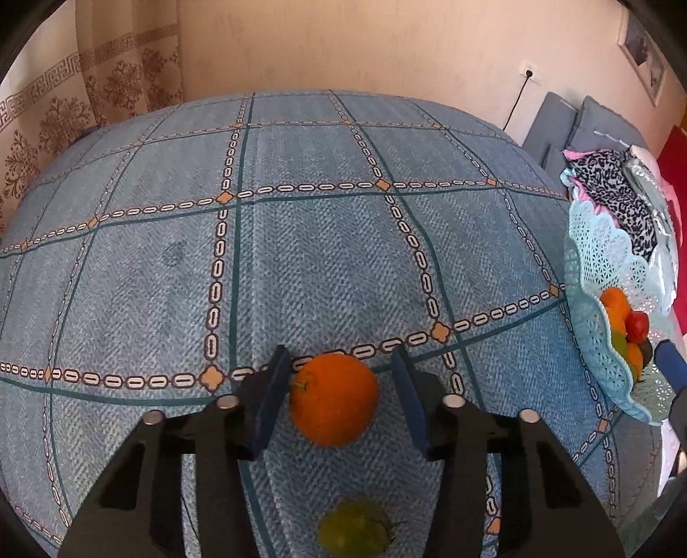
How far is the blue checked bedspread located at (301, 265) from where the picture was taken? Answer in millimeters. Close to 155mm.
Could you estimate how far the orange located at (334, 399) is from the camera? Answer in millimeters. The orange located at (334, 399) sits about 88mm away.
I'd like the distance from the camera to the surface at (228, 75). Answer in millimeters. Around 692mm.
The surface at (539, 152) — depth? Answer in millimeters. About 997mm.
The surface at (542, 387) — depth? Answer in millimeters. That's 127mm.
